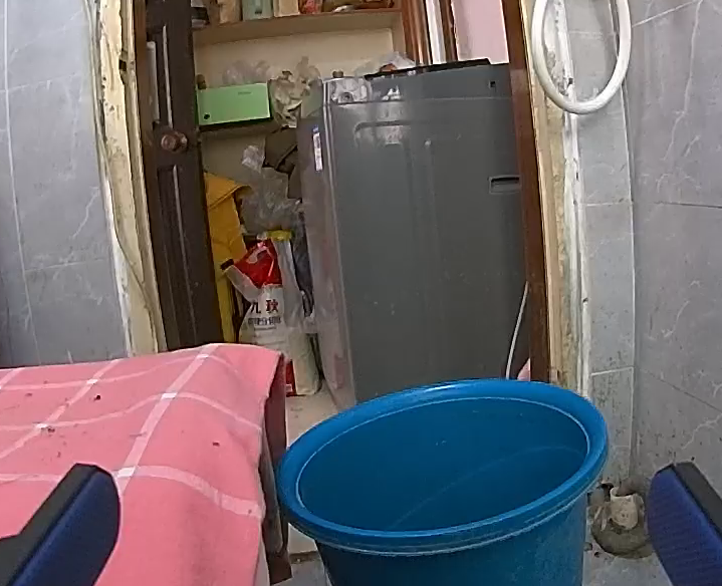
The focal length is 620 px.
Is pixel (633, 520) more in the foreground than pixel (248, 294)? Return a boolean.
true

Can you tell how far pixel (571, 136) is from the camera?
96 centimetres

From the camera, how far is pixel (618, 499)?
99 centimetres

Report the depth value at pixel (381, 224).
132 centimetres

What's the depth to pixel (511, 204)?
137 centimetres

